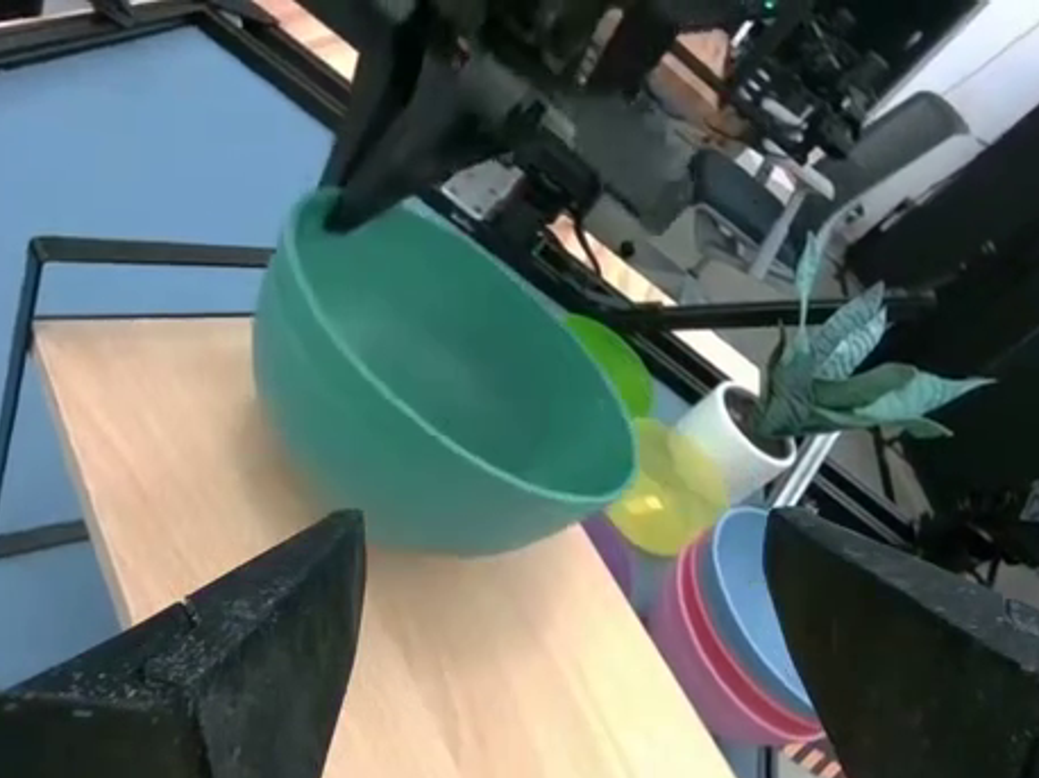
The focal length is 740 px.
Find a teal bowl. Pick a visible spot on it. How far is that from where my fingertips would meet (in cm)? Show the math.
Where the fingertips would meet: at (569, 544), depth ≈ 11.0 cm
Teal bowl: at (441, 404), depth ≈ 31.4 cm
Ahead = object depth − fingertip depth = 31.4 − 11.0 = 20.4 cm
Right of the fingertips ≈ -3.6 cm
Down from the fingertips ≈ -2.4 cm
Distance = √(ahead² + right² + down²) = √(20.4² + (-3.6)² + (-2.4)²) = 20.9 cm
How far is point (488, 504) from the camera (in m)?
0.221
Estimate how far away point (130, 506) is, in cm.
23.2
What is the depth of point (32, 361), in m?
0.252
